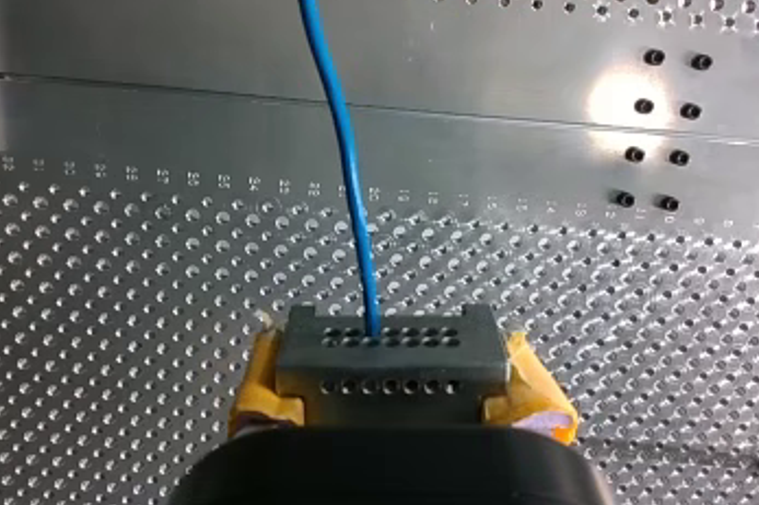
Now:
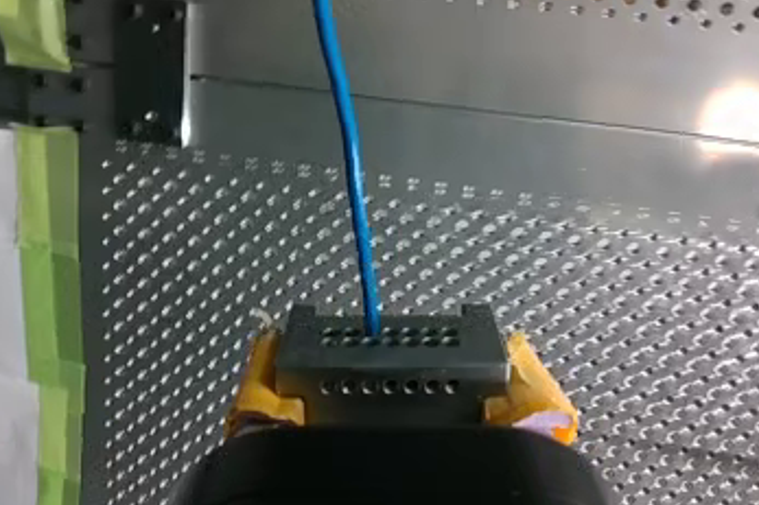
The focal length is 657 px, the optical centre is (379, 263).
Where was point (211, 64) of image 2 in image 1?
[10, 60]
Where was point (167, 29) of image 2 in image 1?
out of view
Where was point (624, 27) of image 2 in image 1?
[457, 10]
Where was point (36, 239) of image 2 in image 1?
out of view
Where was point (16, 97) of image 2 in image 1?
out of view
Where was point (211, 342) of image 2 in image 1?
[46, 367]
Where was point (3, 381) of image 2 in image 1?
out of view
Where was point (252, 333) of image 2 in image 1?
[92, 354]
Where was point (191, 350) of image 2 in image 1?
[25, 378]
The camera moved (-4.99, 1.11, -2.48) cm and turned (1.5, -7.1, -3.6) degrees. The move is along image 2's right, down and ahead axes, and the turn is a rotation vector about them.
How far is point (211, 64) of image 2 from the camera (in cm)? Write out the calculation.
Same point in image 1: (10, 60)
Lens distortion: small
With the camera's turn undone = (10, 60) rotated by (-1.5, 7.1, 3.6) degrees = (125, 71)
Disparity in x = 125 - 211 = -86 px
Pixels from centre = 125 - 379 = -254 px
Depth = (focal length × move right - pixels from centre × move ahead) / disparity = (657 × (-4.99) - (-254) × (-2.48)) / (-86) = (-3278.43 - 629.92) / (-86) = -3908.35 / (-86) = 45.4 cm
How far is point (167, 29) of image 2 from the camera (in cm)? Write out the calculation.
Same point in image 1: out of view, so can't triangulate
Depth by eye ≈ 45.7 cm
